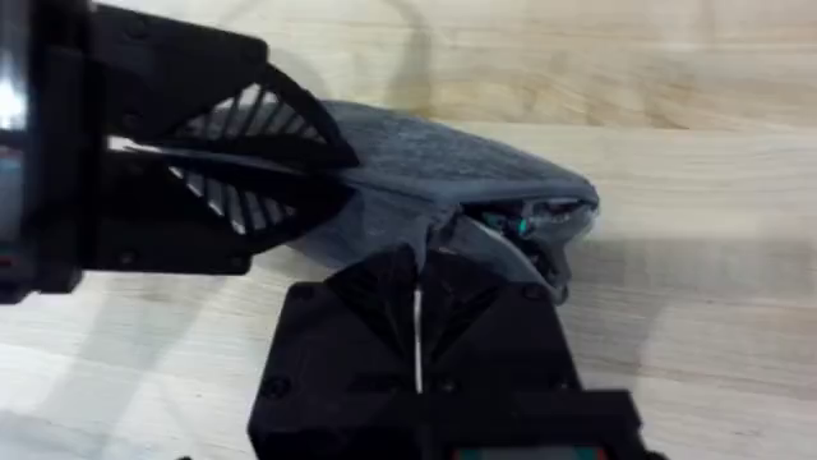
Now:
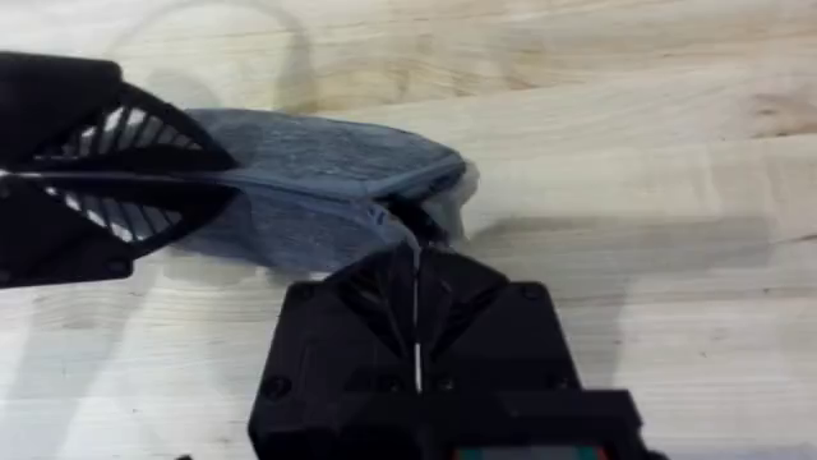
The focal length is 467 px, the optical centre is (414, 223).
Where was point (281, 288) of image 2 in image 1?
hidden
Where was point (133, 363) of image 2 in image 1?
[203, 347]
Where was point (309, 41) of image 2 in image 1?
[432, 41]
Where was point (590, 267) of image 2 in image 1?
[714, 339]
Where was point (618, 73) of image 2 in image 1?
[782, 126]
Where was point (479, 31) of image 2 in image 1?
[624, 56]
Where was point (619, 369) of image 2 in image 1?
out of view
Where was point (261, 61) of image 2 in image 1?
[377, 56]
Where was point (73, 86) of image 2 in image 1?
[221, 75]
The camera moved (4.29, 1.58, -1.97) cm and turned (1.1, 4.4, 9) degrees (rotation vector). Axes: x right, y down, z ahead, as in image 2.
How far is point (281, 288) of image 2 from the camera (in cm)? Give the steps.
In image 1: hidden, so can't triangulate
Depth ~ 30.4 cm
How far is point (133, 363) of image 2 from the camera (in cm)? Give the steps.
In image 1: (203, 347)
Lens distortion: small
Without the rotation = (203, 347) rotated by (-1.1, -4.4, -9) degrees = (181, 397)
Parallax in x = 181 - 133 = 48 px
Pixels from centre = 181 - 414 = -233 px
Depth = (focal length * move right - pixels from centre * move ahead) / parallax = (467 * 4.29 - (-233) * (-1.97)) / 48 = (2003.43 - 459.01) / 48 = 1544.42 / 48 = 32.2 cm
